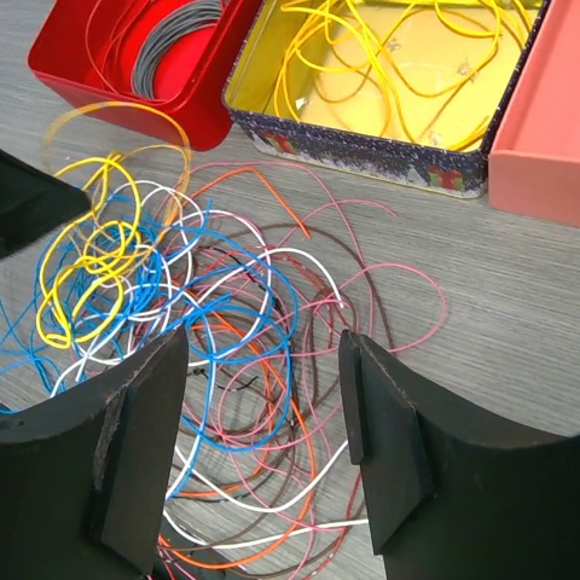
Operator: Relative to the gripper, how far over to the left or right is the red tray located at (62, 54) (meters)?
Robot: left 0.186 m
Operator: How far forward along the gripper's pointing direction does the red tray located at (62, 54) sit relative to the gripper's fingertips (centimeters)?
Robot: 34.4 cm
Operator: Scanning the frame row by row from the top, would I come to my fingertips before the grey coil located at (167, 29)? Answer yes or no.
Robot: no
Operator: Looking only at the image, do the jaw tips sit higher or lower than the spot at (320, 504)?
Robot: higher
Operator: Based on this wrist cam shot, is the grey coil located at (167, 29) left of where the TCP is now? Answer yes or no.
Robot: yes
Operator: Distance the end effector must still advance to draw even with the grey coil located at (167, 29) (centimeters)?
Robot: 34.8 cm
